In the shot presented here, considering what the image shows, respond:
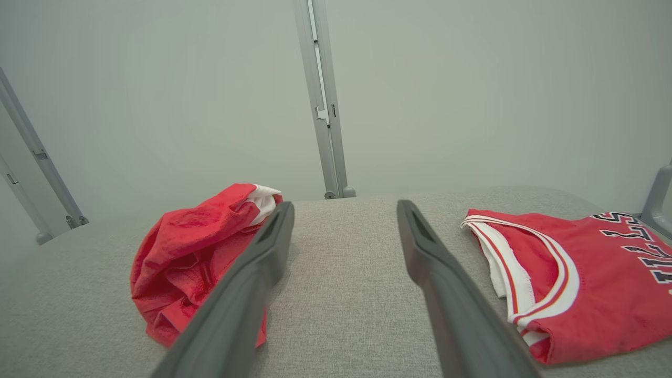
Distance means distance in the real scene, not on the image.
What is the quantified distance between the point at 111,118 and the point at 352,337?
0.99 metres

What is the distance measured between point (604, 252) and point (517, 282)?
0.342 feet

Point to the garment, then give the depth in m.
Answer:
(193, 252), 0.237 m

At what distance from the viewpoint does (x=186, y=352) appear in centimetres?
5.4

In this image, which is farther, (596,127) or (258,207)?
(596,127)

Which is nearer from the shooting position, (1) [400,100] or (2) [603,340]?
(2) [603,340]

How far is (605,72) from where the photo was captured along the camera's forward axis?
2.081 feet

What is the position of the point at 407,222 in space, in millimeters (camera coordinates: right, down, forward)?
(27, 13, 95)

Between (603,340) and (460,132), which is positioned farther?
(460,132)

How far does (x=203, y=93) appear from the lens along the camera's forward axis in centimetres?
75.2

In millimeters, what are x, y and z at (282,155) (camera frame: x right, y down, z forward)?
(-164, -103, 808)

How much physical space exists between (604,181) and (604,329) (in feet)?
2.77

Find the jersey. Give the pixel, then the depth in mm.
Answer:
(583, 277), 224 mm

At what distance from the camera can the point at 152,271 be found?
0.23 m

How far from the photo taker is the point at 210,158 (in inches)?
32.77

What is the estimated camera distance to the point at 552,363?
7.13 inches

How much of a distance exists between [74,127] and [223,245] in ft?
3.25

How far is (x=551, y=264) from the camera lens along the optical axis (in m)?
0.24

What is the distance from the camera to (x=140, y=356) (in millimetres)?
241
